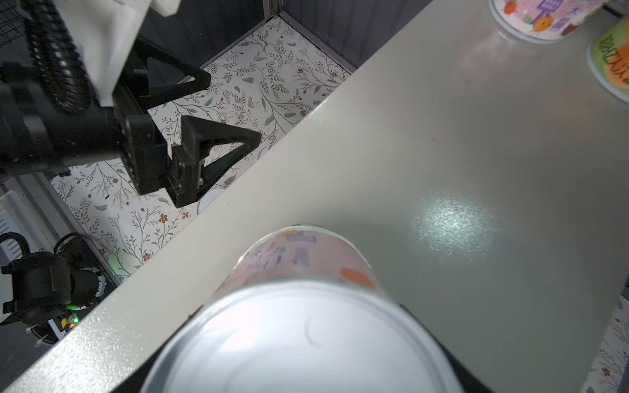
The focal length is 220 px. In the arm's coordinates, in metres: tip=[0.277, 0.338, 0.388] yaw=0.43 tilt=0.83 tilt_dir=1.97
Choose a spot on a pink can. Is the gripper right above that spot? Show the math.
Pink can: pixel (540, 21)
Going straight down, the gripper lands at: (298, 309)
Offset right in the image ≈ 0.187 m
Offset up in the image ≈ 0.190 m
Image right, in the arm's axes = (cos(yaw), sin(yaw)) = (cos(0.43), sin(0.43)) = (0.909, 0.417)
Image up, in the arm's axes = (-sin(yaw), cos(yaw)) = (-0.417, 0.909)
Move = offset right × image right + offset up × image up = 0.187 × (0.909, 0.417) + 0.190 × (-0.417, 0.909) = (0.091, 0.251) m
Target = tip + move = (0.277, 0.338) + (0.091, 0.251) = (0.368, 0.589) m
Length of the move = √(0.091² + 0.251²) = 0.267 m
Lined up (within 0.02 m)? 0.267 ≥ 0.02, so no
